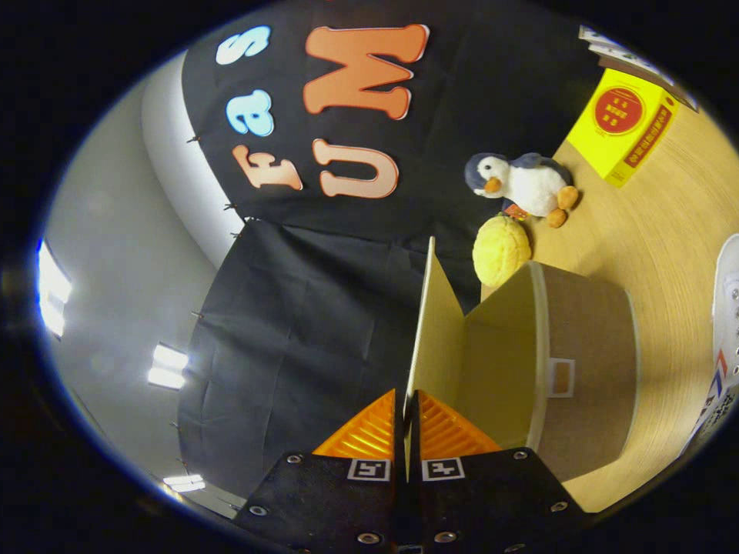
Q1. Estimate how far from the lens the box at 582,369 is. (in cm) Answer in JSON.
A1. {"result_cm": 14.6}

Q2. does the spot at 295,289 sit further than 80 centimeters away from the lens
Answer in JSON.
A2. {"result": true}

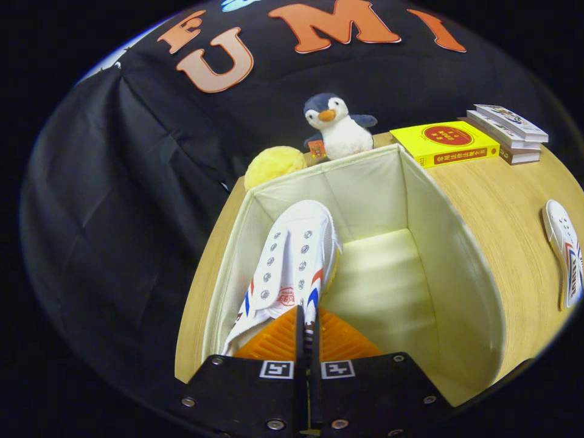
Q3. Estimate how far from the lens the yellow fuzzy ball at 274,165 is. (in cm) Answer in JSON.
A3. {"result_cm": 44.0}

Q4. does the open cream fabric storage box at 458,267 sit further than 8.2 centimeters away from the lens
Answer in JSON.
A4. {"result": true}

